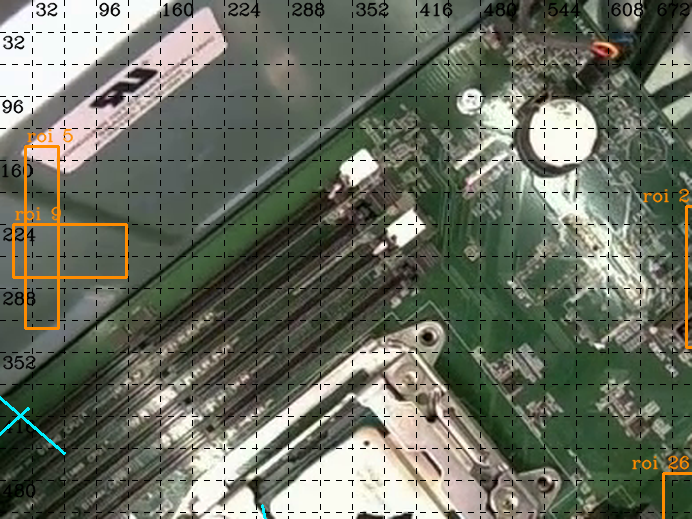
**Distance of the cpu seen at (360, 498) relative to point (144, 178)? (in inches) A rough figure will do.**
4 in

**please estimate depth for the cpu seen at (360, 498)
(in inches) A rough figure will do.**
8 in

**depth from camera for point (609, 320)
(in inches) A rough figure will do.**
8 in

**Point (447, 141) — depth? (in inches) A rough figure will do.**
8 in

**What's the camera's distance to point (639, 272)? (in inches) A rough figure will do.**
8 in

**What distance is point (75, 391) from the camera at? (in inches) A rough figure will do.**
8 in

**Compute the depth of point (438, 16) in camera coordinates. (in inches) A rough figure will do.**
7 in

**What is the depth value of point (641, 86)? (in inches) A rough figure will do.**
8 in

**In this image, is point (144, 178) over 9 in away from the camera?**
no

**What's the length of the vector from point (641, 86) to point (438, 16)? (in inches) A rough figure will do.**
3 in

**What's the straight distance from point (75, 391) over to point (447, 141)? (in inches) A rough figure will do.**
5 in

